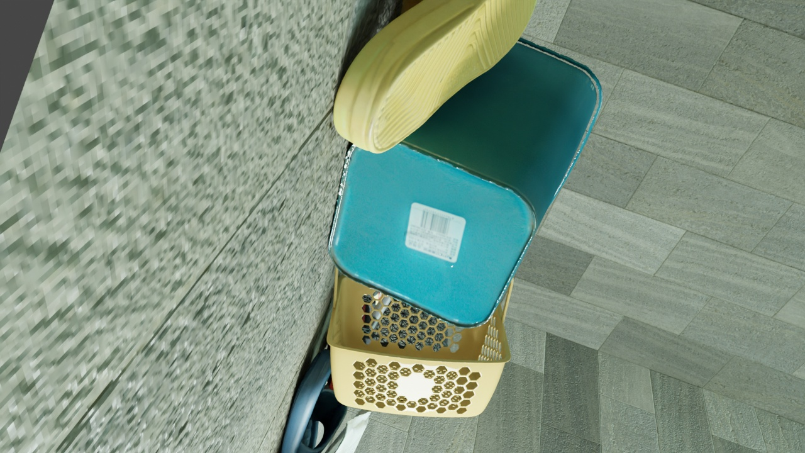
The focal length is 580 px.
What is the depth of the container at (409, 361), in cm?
61.3
